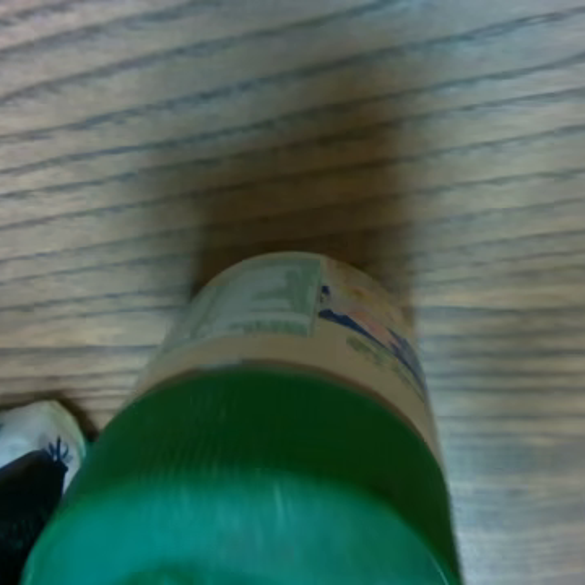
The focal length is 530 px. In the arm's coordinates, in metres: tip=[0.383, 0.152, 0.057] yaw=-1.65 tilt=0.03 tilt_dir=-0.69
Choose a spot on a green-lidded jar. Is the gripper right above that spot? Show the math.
Green-lidded jar: pixel (260, 476)
Spot straight below the gripper: (338, 329)
Gap right in the image ~ -0.011 m
Gap up in the image ~ 0.021 m (measured parallel to the ground, though from here the point appears below the landing spot)
Image right, in the arm's axes = (cos(yaw), sin(yaw)) = (cos(-1.65), sin(-1.65)) = (-0.079, -0.997)
Image up, in the arm's axes = (-sin(yaw), cos(yaw)) = (0.997, -0.079)
Move = gap right * image right + gap up * image up = -0.011 * (-0.079, -0.997) + 0.021 * (0.997, -0.079) = (0.022, 0.009) m
New position = tip + move = (0.383, 0.152) + (0.022, 0.009) = (0.405, 0.161) m
Distance to move = sqrt(0.022**2 + 0.009**2) = 0.024 m
Lined up (within 0.02 m)? 0.024 >= 0.02, so no
